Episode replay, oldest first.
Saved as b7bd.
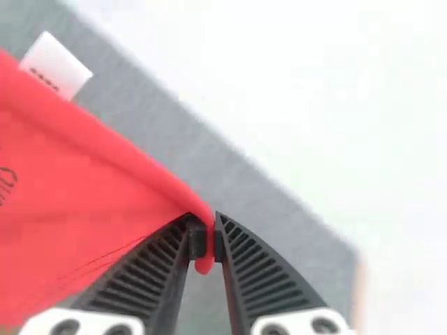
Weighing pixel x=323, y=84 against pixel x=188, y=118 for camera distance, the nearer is pixel x=323, y=84.
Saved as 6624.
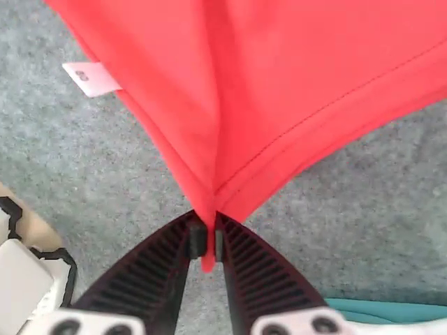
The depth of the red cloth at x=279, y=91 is 0.149 meters.
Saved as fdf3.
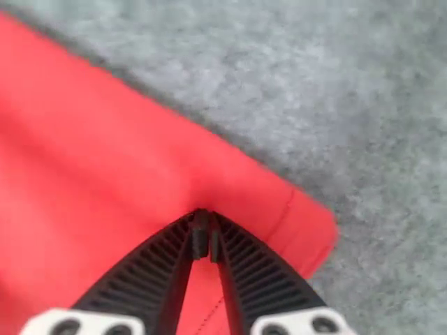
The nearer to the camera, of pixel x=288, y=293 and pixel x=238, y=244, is pixel x=288, y=293.
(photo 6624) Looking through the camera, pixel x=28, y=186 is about 0.205 meters away.
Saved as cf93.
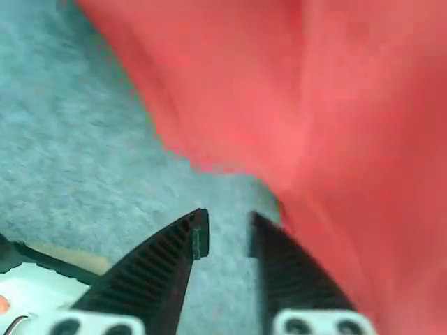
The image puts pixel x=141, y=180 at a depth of 0.182 meters.
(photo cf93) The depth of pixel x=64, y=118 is 0.162 meters.
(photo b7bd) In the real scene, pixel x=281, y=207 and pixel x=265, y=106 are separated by 0.189 meters, point to point.
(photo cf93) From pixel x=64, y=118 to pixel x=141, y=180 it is 0.051 meters.
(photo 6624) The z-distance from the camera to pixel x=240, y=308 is 0.082 meters.
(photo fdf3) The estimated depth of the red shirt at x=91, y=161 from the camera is 0.110 meters.
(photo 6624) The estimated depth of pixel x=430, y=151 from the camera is 0.167 meters.
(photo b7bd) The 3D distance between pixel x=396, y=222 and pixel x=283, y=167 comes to 0.219 meters.
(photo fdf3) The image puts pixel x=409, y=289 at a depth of 0.143 meters.
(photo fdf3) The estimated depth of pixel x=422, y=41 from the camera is 0.114 meters.
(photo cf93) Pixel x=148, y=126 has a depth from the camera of 0.164 meters.
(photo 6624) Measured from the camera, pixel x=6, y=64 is 0.169 meters away.
